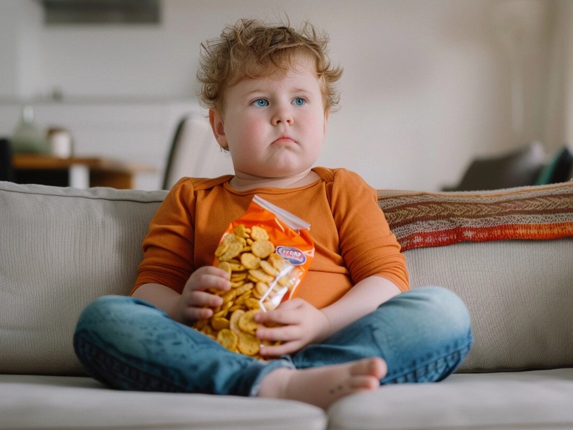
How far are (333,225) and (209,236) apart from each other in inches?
8.6

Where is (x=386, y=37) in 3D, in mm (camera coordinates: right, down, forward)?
(885, -1571, 5862)

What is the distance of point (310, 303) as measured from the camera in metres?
1.08

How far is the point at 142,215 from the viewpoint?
130cm

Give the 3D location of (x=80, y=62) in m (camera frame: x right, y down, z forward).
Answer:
(-1.89, -1.40, 6.12)

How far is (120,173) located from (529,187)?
2.69 metres

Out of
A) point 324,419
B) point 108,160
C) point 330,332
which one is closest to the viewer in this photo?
point 324,419

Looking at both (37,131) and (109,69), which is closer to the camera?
(37,131)

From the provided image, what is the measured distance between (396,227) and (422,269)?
0.31 ft

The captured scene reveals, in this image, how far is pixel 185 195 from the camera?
48.5 inches

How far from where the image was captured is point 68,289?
121cm

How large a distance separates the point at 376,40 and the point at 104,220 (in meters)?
4.98

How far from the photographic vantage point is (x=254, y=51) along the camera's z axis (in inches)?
47.0

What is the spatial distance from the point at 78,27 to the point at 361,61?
8.52 feet

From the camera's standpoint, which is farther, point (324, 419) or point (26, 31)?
point (26, 31)

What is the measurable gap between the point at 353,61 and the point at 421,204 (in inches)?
188

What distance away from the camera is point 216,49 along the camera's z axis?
128 cm

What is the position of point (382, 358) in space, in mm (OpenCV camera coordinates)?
(133, 200, 922)

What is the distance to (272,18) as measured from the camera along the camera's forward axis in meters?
5.59

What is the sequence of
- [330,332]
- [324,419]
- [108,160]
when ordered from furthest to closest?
1. [108,160]
2. [330,332]
3. [324,419]

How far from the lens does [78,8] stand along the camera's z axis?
607 cm

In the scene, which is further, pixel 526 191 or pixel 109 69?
pixel 109 69

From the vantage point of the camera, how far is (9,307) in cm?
118
